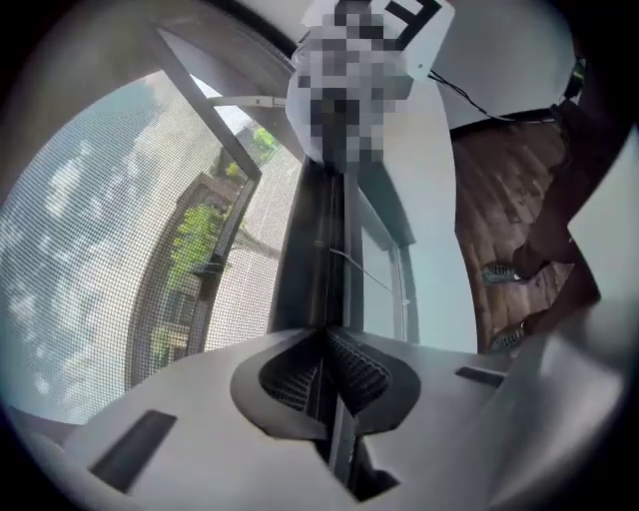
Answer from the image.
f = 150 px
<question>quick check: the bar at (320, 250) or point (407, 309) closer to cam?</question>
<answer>The bar at (320, 250).</answer>
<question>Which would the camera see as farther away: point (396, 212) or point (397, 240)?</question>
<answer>Point (397, 240).</answer>
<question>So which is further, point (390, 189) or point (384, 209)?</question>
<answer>Point (384, 209).</answer>
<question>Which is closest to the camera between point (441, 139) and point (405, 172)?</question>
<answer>Point (441, 139).</answer>
